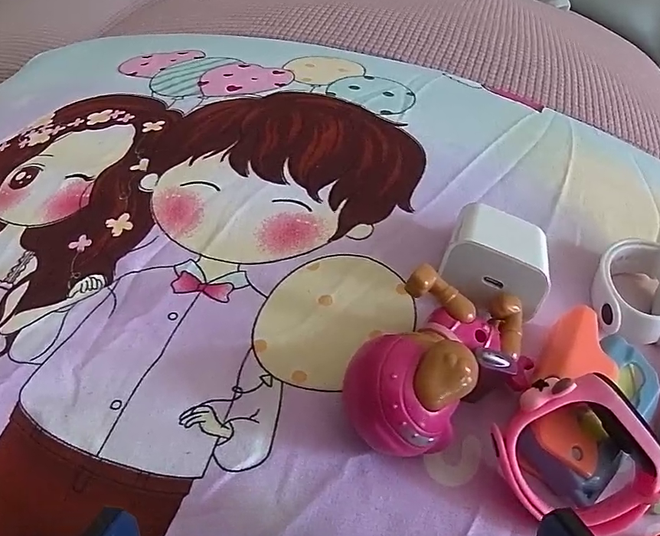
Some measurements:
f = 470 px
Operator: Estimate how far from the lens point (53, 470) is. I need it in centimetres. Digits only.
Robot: 13.3
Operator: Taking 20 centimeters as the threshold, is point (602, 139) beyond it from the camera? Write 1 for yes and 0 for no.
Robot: 1
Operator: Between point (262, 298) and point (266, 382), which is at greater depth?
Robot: point (262, 298)
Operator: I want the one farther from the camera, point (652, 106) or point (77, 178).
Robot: point (652, 106)
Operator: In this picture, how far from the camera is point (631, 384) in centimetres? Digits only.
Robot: 15.7
